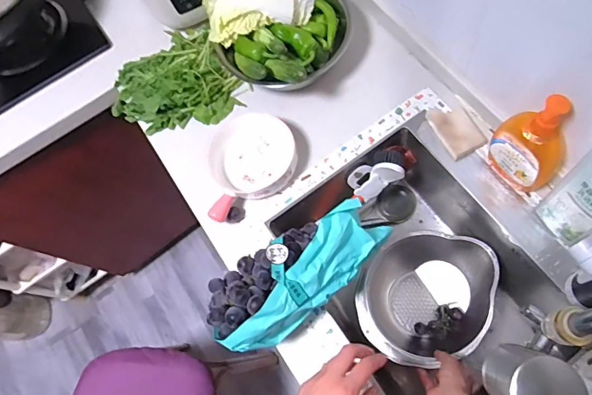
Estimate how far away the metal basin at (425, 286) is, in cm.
74.7
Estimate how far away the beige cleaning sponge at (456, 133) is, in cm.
72.3
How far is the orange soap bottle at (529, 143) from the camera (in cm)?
60.8
